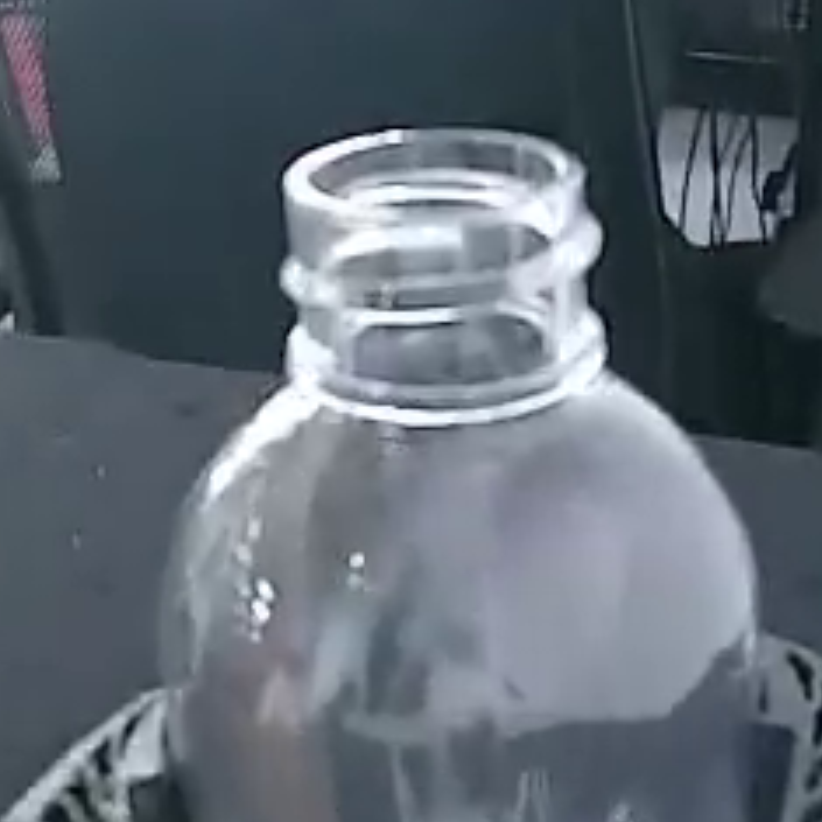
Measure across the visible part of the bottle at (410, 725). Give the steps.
Actual span: about 5.1 cm
Edge pixels: (169, 725), (750, 725)
Span in pixels = 750 - 169 = 581 px
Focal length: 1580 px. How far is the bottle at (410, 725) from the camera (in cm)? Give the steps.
Depth = focal length * actual span / span in pixels = 1580 * 5.1 / 581 = 13.9 cm
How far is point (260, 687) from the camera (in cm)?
13.3
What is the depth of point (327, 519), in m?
0.130
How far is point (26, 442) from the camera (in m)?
0.447
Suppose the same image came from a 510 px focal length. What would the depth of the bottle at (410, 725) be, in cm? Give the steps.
Depth = focal length * actual span / span in pixels = 510 * 5.1 / 581 = 4.5 cm
